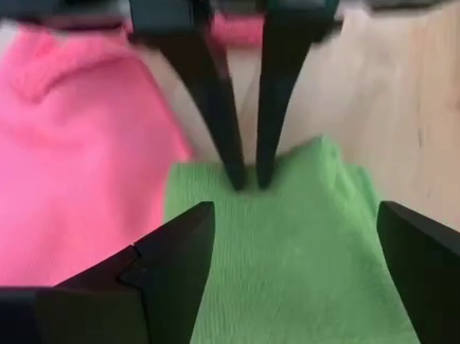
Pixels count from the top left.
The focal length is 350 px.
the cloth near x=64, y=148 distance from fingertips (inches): 6
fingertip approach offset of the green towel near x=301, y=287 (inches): 1
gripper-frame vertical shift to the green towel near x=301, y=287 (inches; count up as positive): -2
